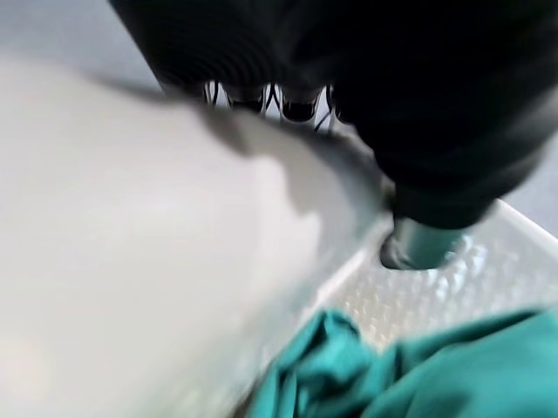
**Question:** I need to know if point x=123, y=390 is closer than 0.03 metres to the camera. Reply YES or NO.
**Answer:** NO

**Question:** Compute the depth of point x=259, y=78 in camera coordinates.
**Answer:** 0.068 metres

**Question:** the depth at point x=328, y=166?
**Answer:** 0.103 metres

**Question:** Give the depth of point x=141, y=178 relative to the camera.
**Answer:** 0.087 metres

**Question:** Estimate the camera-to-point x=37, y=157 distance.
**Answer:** 0.076 metres

